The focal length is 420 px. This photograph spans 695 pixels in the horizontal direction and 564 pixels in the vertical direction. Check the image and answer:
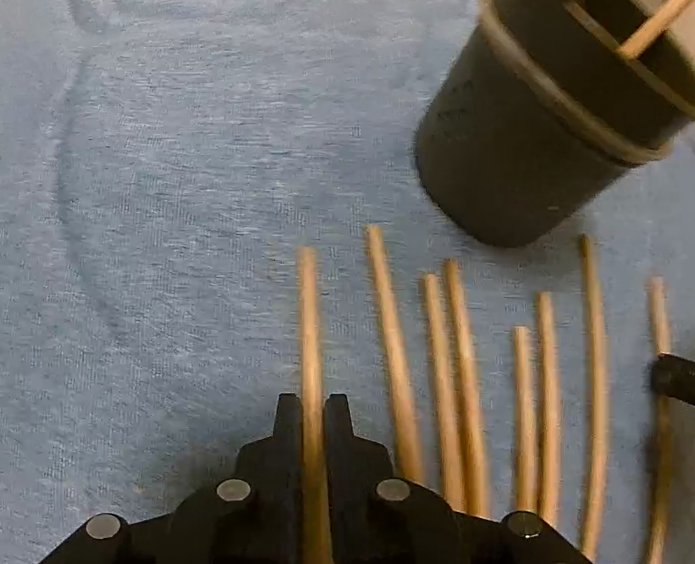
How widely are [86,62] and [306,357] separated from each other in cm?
17.1

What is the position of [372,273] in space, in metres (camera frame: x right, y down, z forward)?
(0.009, -0.003, 0.150)

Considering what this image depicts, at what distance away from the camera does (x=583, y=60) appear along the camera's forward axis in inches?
3.22

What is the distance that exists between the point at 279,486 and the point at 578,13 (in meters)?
0.126

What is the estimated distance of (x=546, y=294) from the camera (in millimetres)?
165

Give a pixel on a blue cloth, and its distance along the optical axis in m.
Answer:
[110,184], 0.137 m

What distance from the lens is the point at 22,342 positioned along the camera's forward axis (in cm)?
11.1

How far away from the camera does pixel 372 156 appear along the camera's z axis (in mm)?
167

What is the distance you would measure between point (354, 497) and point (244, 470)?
0.025 metres

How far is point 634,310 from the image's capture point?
18.0cm

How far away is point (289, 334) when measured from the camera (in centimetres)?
13.6

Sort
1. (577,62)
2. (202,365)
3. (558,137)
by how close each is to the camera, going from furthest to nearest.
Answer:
(202,365) → (558,137) → (577,62)

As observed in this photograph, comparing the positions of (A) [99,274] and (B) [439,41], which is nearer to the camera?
(A) [99,274]

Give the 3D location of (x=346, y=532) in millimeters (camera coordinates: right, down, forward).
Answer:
(0, 45, 67)

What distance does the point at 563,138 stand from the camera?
0.105 metres

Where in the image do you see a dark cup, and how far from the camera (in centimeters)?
(557, 100), 9.5 centimeters

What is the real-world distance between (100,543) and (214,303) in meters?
0.088

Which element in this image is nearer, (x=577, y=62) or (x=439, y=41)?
(x=577, y=62)

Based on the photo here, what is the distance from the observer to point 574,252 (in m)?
0.180
